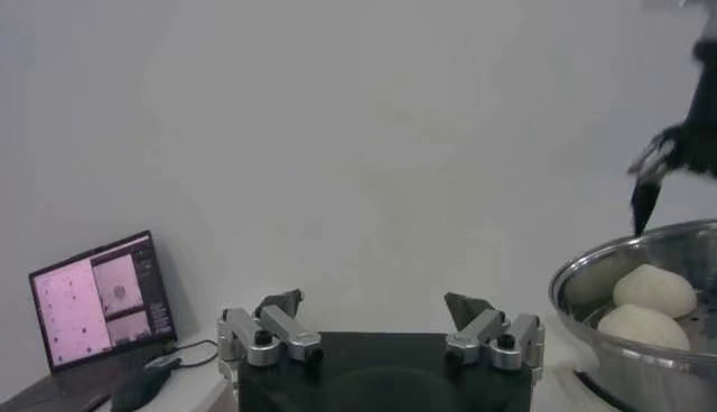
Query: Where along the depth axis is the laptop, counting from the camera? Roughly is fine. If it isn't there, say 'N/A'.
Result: 84 cm
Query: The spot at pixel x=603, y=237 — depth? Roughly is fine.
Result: 66 cm
